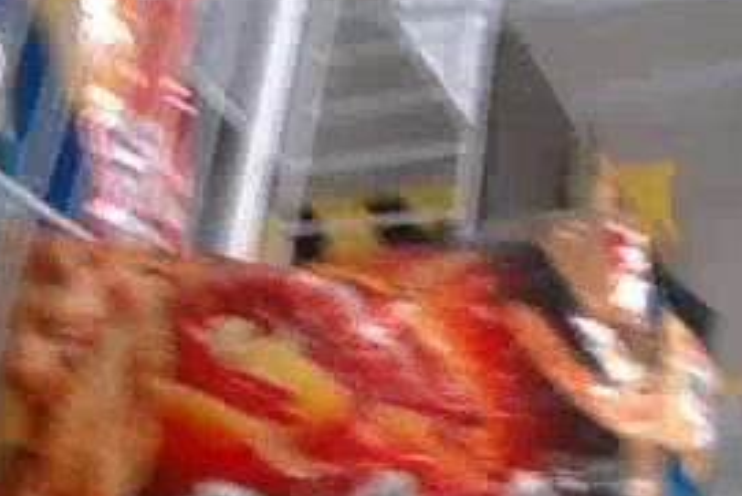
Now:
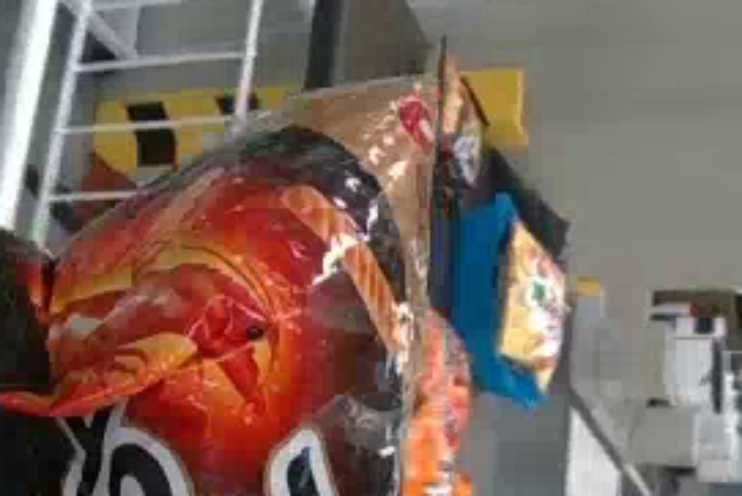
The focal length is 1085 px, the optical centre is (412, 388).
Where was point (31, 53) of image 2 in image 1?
[271, 95]
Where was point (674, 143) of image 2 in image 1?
out of view
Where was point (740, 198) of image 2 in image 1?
out of view
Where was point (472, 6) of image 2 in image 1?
[618, 104]
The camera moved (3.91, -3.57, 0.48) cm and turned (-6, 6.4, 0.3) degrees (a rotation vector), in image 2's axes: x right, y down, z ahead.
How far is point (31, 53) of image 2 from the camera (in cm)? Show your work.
Same point in image 1: (271, 95)
Lens distortion: small
Corrected for the turn = (271, 95) rotated by (6, -6.4, -0.3) degrees = (136, -38)
Parallax in x = 136 - 31 = 105 px
Pixels from centre = 136 - 412 = -276 px
Depth = (focal length × move right - pixels from centre × move ahead) / parallax = (1085 × 3.91 - (-276) × 0.48) / 105 = (4242.35 - (-132.48)) / 105 = 4374.83 / 105 = 41.7 cm
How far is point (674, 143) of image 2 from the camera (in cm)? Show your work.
Same point in image 1: out of view, so can't triangulate
Depth ≈ 171.9 cm
